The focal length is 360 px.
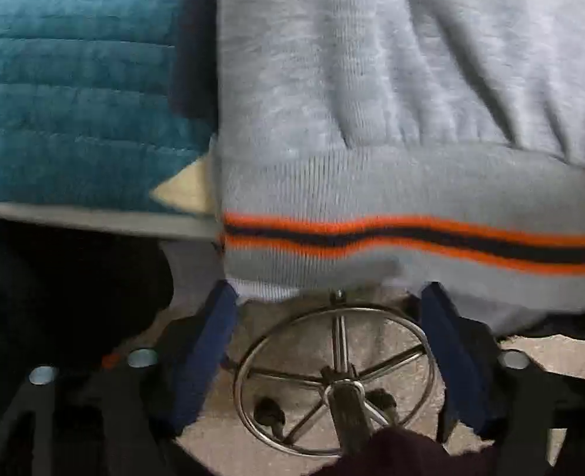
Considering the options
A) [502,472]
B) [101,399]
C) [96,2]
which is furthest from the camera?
[96,2]

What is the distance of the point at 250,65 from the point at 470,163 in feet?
0.329

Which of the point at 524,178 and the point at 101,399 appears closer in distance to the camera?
the point at 101,399

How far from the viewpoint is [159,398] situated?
0.070 meters

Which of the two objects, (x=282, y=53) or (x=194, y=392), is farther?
(x=282, y=53)

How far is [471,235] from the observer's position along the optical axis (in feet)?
0.487

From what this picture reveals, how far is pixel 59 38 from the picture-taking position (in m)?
0.120

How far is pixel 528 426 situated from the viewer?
0.166ft

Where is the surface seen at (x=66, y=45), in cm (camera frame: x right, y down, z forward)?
(-10.5, -8.2, 12.3)

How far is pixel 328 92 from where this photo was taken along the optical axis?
13.1 cm

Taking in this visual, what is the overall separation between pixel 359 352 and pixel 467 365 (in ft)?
2.357

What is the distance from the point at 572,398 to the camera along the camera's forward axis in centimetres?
5.8

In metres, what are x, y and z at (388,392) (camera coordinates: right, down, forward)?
(0.215, 0.367, 0.780)

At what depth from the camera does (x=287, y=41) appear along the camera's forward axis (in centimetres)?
12.4

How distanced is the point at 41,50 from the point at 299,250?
152 mm

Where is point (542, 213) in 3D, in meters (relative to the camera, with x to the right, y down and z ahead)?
(0.117, -0.008, 0.141)

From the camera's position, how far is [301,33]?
122mm

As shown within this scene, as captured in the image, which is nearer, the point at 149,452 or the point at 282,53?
the point at 149,452

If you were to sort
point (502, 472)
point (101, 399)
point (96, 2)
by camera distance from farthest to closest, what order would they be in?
point (96, 2)
point (101, 399)
point (502, 472)

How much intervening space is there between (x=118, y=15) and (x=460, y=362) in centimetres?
17.8

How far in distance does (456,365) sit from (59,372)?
101 millimetres

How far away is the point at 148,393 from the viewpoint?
0.071 meters
